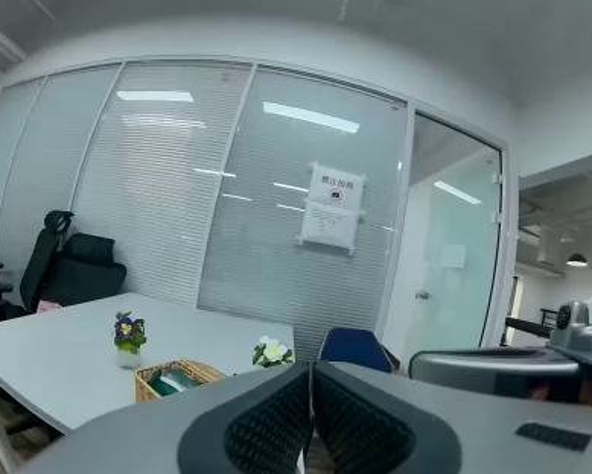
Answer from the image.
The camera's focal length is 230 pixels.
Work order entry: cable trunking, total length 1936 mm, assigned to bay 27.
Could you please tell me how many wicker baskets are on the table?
There is one wicker basket on the table.
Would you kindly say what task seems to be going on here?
No clear task; the gripper isn't visibly handling anything.
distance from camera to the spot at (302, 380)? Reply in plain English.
Roughly 0.09 m.
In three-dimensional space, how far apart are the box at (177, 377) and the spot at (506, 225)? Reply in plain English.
Roughly 2.21 m.
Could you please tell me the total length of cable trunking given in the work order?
The total length of the cable trunking is 1936 mm.
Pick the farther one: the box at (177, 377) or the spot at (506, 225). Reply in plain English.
The spot at (506, 225) lies farther out.
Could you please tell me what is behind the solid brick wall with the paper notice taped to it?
The notice is on a glass partition, not brick.
